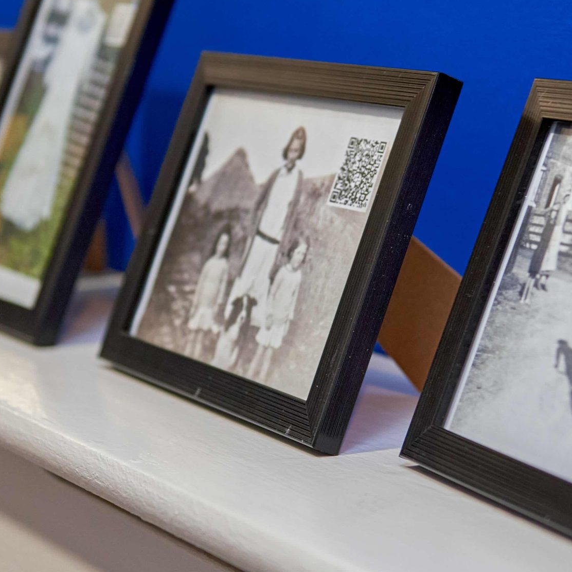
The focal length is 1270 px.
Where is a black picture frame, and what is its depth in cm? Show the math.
Location: (364, 269)
Endpoints: (226, 412), (372, 68)
Size in the image = √((372 - 226)² + (412 - 68)²) = 374 px
Real size ≈ 12.0 cm
Distance = focal length × real size / size in the image = 1270 × 12.0 / 374 = 40.7 cm
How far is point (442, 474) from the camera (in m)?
0.382
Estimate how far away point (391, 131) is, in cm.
41.6
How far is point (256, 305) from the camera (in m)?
0.429
